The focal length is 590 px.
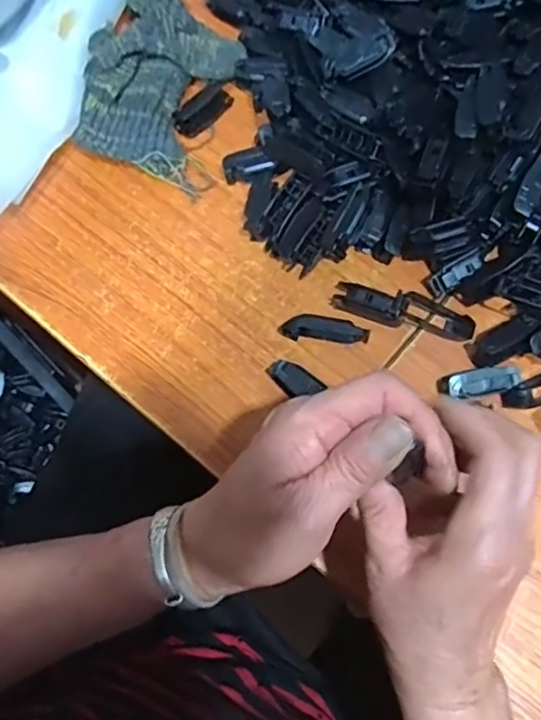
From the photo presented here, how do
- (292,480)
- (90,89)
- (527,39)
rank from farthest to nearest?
(90,89) → (527,39) → (292,480)

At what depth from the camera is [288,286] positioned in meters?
0.408

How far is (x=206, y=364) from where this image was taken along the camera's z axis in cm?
39.2

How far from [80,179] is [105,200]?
1.09 inches

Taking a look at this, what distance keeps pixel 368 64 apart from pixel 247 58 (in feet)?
0.331

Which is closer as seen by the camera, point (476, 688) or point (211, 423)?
point (476, 688)

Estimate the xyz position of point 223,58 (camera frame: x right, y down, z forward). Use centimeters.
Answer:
(-3.3, -21.8, 44.9)

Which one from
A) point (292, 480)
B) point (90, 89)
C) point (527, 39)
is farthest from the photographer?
point (90, 89)

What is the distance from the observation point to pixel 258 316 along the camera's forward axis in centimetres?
40.0

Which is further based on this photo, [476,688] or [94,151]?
[94,151]

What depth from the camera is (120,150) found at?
43.3 cm

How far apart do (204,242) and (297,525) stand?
0.245 m

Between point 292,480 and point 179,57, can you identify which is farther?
point 179,57

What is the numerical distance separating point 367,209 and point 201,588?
26.0 cm

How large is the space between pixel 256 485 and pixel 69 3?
0.390 metres

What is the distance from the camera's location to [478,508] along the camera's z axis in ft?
0.801

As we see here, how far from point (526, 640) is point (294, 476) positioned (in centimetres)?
19.7

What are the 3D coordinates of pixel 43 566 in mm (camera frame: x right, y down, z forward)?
(-109, 100, 283)

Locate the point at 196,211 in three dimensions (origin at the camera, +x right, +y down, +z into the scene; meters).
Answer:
(-0.052, -0.104, 0.432)

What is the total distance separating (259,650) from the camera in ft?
1.435

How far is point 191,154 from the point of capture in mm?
442

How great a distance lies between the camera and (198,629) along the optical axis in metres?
0.431

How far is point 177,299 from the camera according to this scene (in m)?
0.409
